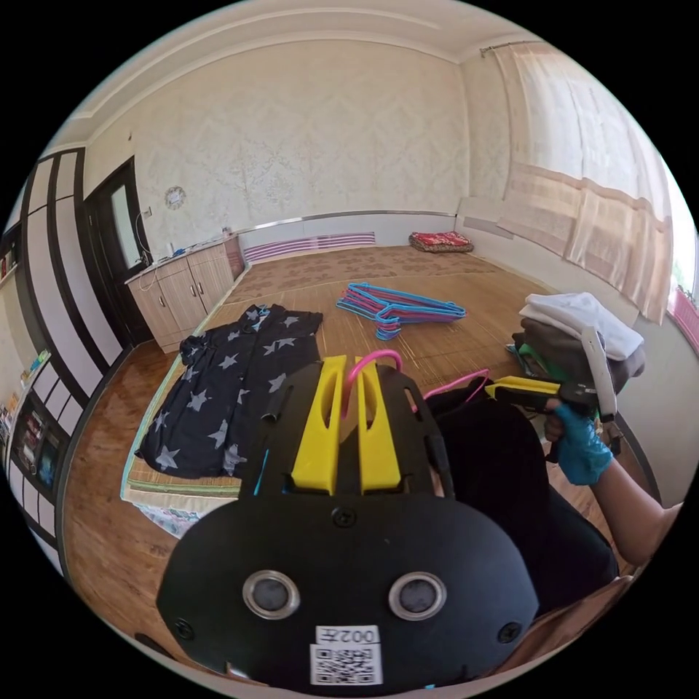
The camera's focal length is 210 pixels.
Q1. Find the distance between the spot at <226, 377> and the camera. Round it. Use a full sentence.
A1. Along the camera's viewing axis, the spot at <226, 377> is 0.5 meters out.

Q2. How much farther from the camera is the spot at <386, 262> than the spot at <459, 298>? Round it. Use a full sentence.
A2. With the spot at <459, 298> set to zero depth, the spot at <386, 262> sits at 0.5 meters.

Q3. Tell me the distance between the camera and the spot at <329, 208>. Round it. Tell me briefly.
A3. The spot at <329, 208> is at a depth of 1.5 meters.

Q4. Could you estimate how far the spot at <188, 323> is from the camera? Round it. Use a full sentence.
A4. By my estimate, the spot at <188, 323> is 1.5 meters from the camera.

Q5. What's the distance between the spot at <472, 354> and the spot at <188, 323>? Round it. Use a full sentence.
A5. The vector from the spot at <472, 354> to the spot at <188, 323> has a length of 2.1 meters.

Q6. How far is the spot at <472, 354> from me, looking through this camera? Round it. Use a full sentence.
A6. Seen from the camera, the spot at <472, 354> lies at a depth of 0.5 meters.

